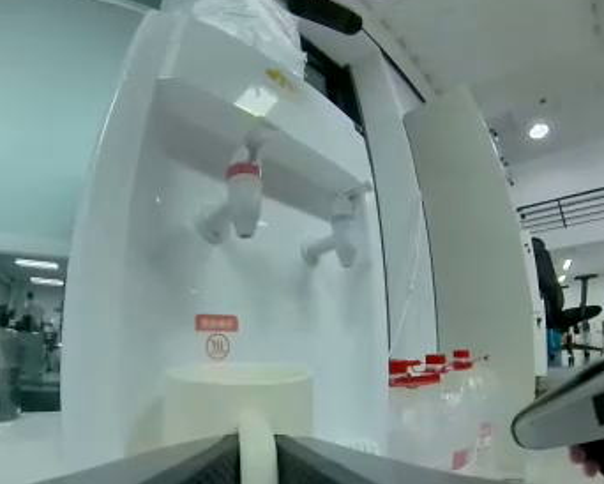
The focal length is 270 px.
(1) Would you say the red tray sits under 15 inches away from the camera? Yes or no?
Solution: No red tray in view, so I can't say.
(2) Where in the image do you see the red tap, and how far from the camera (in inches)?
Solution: (244,184), 6 inches
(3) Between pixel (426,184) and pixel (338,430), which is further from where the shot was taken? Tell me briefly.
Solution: Out of pixel (338,430) and pixel (426,184), the one further from the camera is pixel (426,184).
